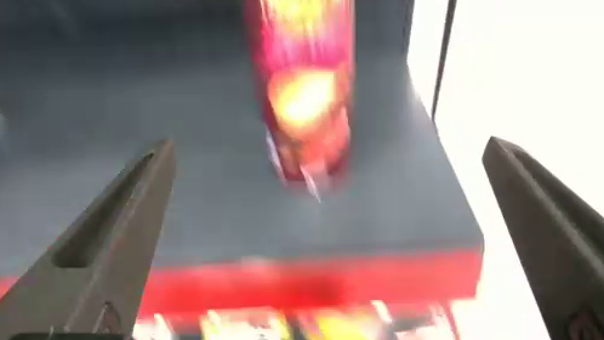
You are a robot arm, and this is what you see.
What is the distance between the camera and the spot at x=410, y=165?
35.1 cm

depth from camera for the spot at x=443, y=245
29.2 cm

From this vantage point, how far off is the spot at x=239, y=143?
38.3 cm

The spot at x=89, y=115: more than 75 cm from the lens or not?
No

